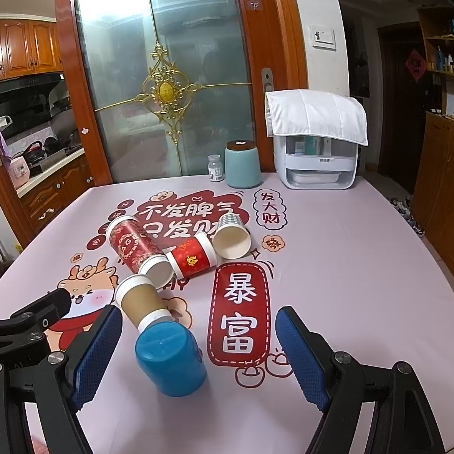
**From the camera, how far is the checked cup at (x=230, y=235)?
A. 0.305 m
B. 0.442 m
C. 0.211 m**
B

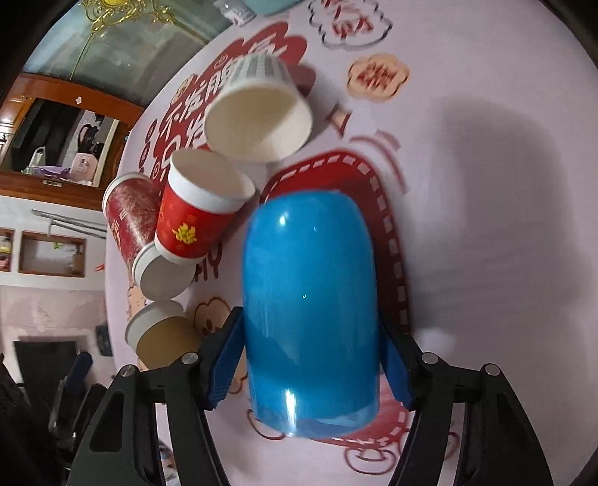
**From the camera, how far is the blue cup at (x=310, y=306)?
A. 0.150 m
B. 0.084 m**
B

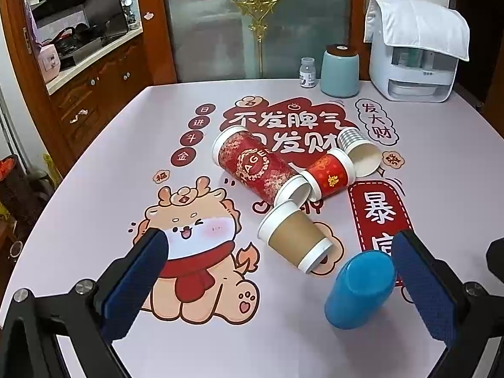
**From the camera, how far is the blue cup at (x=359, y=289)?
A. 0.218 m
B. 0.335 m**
A

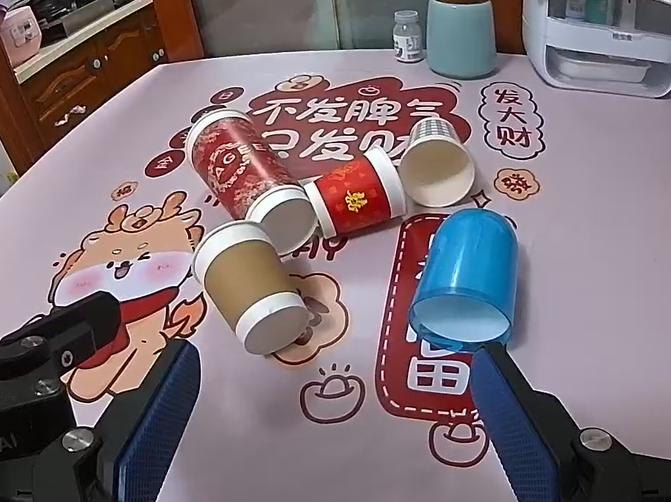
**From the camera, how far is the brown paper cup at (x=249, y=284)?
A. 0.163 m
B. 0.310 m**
B

